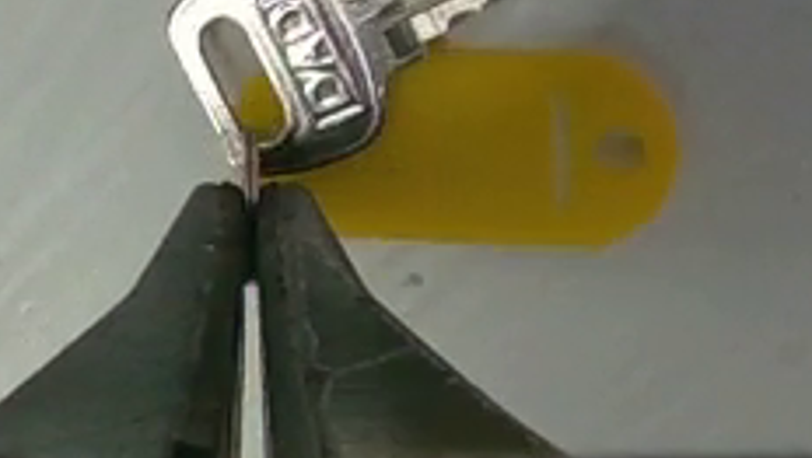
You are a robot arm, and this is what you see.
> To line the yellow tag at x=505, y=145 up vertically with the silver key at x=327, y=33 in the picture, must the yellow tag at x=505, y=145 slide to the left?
Yes.
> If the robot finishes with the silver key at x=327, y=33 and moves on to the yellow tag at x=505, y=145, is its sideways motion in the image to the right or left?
Right.
